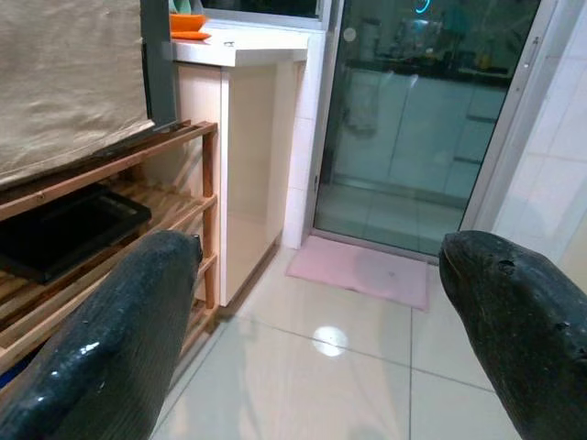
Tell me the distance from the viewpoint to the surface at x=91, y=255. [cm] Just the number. 62.9
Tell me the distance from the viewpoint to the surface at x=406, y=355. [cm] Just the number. 108.3
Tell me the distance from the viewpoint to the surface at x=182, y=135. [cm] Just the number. 74.0
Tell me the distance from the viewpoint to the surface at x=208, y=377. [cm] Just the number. 96.5
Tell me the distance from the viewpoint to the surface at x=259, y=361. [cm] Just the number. 102.1
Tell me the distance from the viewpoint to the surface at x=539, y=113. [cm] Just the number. 114.8
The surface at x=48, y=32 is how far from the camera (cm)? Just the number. 43.4
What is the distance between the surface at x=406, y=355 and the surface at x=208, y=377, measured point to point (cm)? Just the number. 56.6
